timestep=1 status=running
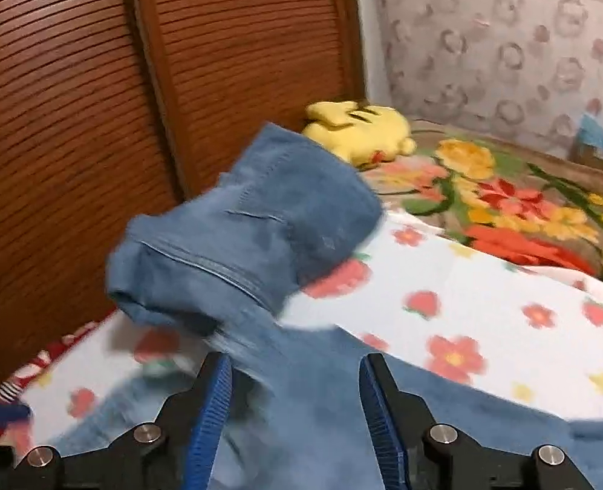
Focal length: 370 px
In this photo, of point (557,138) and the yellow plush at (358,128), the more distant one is point (557,138).
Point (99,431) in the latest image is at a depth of 0.251 m.
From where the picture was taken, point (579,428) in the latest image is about 0.197 m away.
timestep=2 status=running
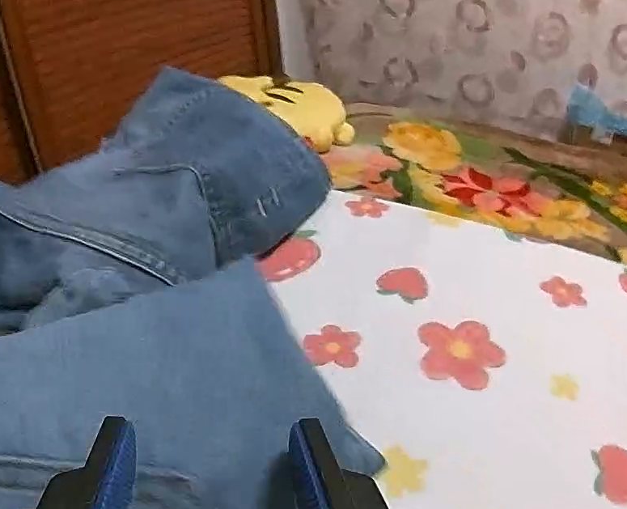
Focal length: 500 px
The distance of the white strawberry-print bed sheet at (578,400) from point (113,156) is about 0.362 m.
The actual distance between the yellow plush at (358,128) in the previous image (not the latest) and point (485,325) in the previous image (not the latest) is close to 0.885 m.
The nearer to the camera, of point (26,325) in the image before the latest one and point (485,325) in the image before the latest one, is point (485,325) in the image before the latest one.
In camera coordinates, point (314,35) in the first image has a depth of 1.102 m.
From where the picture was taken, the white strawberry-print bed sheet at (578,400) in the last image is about 0.250 m away.
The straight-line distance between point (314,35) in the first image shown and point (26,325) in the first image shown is 1.161 m.
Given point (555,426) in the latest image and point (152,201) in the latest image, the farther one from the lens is point (152,201) in the latest image.
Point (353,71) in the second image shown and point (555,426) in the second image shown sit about 2.219 m from each other.
